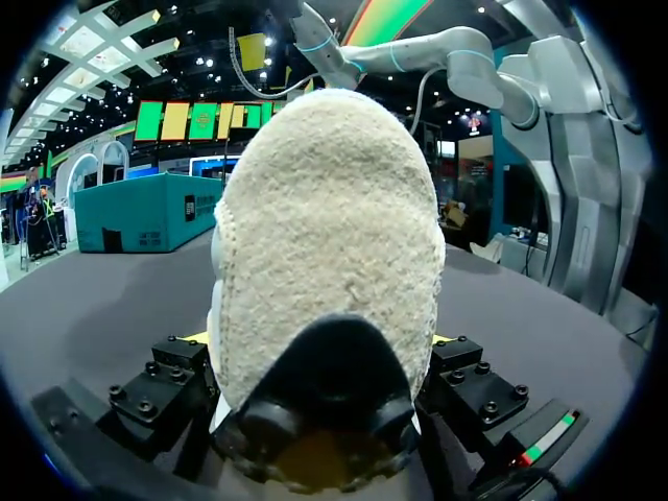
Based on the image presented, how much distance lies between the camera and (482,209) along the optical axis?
326.1 cm

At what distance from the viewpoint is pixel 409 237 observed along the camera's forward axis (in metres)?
0.052

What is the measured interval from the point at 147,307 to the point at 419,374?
0.737 ft

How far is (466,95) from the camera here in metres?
0.328

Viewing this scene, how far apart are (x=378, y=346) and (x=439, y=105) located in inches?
224.10

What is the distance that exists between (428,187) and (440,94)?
5458mm

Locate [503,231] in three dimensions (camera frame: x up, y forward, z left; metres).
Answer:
(0.189, 1.703, -1.784)

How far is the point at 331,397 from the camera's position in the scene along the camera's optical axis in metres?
0.043

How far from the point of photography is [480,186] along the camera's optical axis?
3312 millimetres

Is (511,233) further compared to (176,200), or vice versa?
(511,233)

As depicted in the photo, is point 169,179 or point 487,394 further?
point 169,179

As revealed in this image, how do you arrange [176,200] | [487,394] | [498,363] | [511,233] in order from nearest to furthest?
[487,394] < [498,363] < [176,200] < [511,233]

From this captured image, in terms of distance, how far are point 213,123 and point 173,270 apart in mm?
5888

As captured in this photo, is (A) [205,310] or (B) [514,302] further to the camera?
(B) [514,302]

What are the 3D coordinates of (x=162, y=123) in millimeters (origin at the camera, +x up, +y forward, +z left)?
(3251, 3784, 4244)

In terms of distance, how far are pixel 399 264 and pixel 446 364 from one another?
47 mm

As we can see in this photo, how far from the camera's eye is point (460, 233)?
3428 millimetres

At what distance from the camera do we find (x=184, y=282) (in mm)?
220

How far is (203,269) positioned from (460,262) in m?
0.421

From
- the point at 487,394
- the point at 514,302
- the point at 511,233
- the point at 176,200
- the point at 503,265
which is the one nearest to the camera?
the point at 487,394

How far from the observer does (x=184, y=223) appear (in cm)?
37.7

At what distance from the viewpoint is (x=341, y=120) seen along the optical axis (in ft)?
0.163

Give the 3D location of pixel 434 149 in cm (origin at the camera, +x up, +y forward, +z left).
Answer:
(128.3, 238.2, -137.8)
